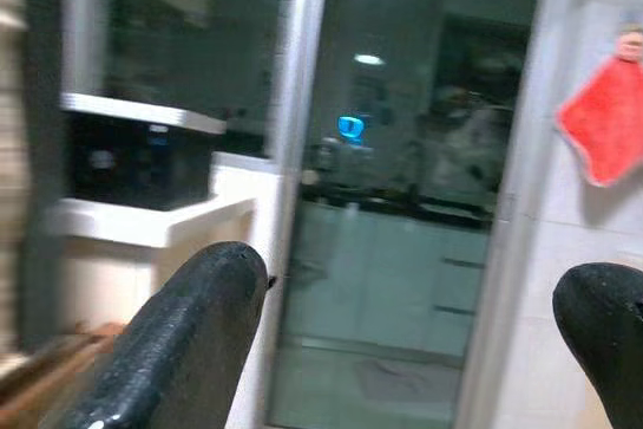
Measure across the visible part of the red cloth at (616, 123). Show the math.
Actual size ≈ 19.4 cm
Edges: (589, 81), (642, 162)
Size in the image = √((642 - 589)² + (162 - 81)²) = 97 px
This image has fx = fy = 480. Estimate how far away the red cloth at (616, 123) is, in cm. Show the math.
Depth = focal length · actual size / size in the image = 480 · 19.4 / 97 = 96.0 cm
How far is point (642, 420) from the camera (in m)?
0.077
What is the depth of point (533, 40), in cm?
110.7
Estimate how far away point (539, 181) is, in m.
1.073
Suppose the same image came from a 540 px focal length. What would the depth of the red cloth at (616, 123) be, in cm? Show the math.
Depth = focal length · actual size / size in the image = 540 · 19.4 / 97 = 108.0 cm
